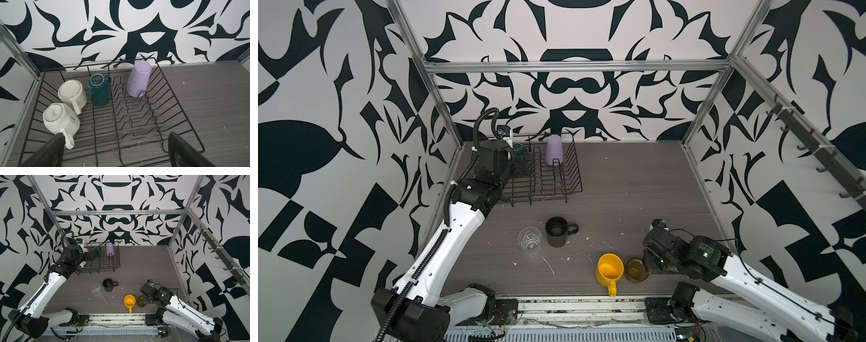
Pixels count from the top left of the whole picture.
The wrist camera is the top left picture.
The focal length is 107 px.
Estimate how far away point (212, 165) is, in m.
0.06
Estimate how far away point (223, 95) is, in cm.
49.6
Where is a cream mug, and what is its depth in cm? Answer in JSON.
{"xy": [72, 92], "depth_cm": 35.3}
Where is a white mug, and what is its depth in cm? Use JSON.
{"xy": [59, 119], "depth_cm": 27.2}
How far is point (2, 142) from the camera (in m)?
0.40
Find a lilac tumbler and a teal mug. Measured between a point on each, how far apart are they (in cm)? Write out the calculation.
Lilac tumbler: at (139, 79), depth ≈ 38.7 cm
Teal mug: at (99, 90), depth ≈ 34.7 cm
Offset across the image ≈ 14.4 cm
Depth offset = 38.7 − 34.7 = 4.0 cm
Total distance = √(offset across the image² + depth offset²) = √(14.4² + 4.0²) = 14.9 cm
